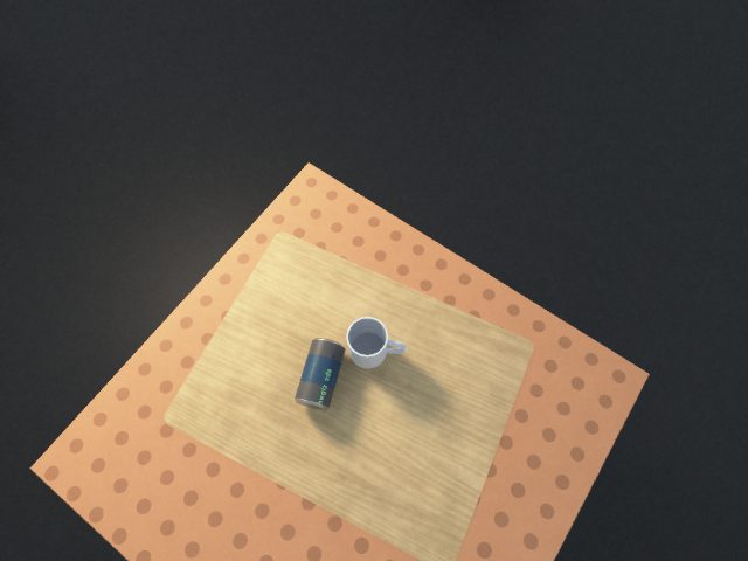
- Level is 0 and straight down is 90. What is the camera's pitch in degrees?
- 68 degrees.
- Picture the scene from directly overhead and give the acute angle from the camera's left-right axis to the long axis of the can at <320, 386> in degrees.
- 76 degrees.
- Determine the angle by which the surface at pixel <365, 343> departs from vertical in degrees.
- 90 degrees.
